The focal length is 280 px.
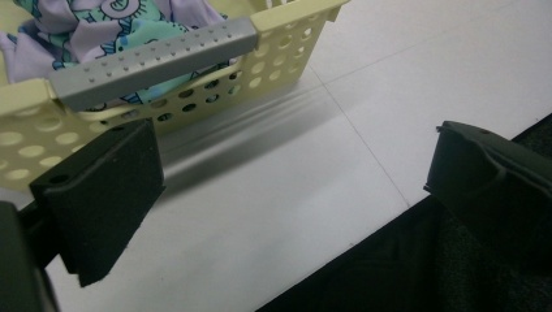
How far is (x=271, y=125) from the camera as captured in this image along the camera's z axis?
19.5 cm

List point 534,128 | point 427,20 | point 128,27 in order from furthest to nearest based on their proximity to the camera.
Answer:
point 427,20
point 534,128
point 128,27

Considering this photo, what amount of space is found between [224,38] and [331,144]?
0.359 feet

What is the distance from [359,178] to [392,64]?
4.30 inches

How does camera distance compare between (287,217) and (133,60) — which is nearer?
(133,60)

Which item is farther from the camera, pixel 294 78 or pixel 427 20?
pixel 427 20

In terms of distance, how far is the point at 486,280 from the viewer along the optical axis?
0.586 ft

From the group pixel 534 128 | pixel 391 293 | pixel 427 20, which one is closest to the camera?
pixel 391 293

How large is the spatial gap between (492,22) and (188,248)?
0.342 m

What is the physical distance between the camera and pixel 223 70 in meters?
0.147

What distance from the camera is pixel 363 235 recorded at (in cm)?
17.6

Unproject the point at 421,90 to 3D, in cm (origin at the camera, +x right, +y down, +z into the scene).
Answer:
(11.8, -5.4, 22.8)

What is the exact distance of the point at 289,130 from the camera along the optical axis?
0.640ft

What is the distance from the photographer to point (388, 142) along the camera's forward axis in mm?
205

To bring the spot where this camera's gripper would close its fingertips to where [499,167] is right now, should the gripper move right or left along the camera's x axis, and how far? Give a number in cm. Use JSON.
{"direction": "right", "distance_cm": 4.9}

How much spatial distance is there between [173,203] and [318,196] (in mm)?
88

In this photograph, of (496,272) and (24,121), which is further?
(496,272)

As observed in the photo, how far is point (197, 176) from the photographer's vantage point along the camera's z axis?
17.4 cm

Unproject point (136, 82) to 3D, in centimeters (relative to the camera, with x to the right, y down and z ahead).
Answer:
(-5.3, -2.8, 10.6)

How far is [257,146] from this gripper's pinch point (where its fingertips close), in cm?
8.1

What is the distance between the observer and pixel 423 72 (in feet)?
0.775

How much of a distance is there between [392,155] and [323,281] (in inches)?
3.90

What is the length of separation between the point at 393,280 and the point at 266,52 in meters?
0.156

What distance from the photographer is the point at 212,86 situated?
15.9 centimetres

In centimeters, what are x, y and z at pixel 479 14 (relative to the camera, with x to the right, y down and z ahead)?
(20.2, -14.0, 27.8)

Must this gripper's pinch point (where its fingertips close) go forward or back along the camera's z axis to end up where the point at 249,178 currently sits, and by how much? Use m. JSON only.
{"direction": "forward", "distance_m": 0.071}

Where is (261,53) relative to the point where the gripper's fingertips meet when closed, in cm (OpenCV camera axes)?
(-1.3, -5.1, 4.6)
